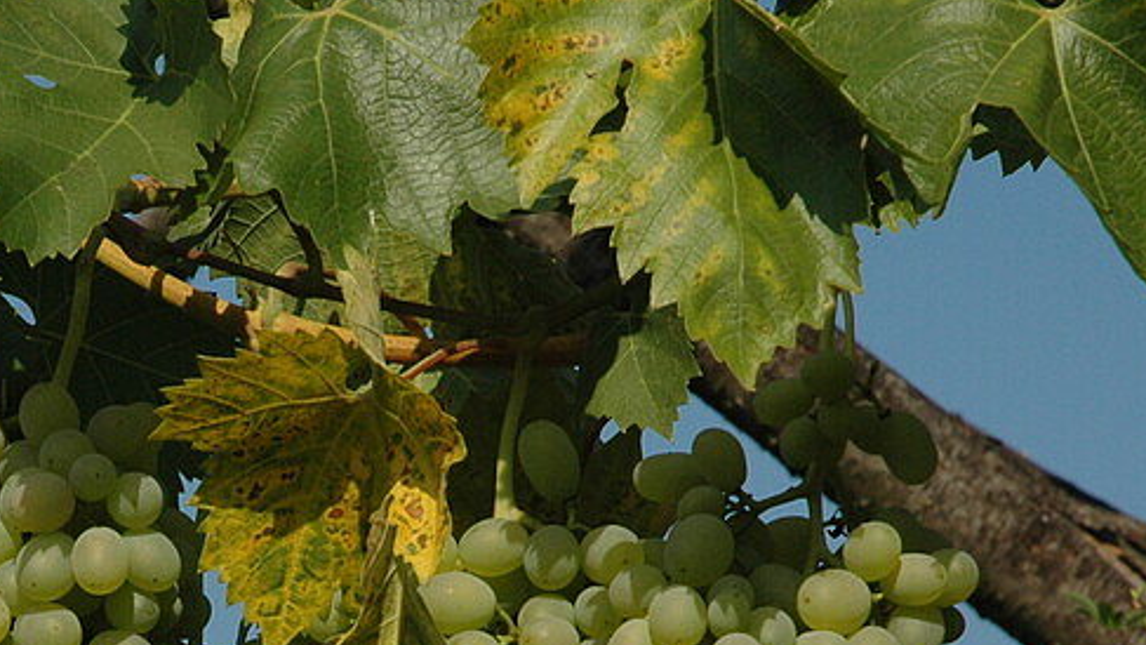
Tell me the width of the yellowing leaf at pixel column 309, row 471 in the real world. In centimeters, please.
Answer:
7.3 centimeters.
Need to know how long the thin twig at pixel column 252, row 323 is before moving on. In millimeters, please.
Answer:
138 millimeters.
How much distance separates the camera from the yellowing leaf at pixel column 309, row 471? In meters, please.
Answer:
0.935 meters.
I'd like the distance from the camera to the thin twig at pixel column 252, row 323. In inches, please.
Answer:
38.2 inches.
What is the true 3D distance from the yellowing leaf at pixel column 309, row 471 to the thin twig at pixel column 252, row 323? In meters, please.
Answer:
0.057 meters.
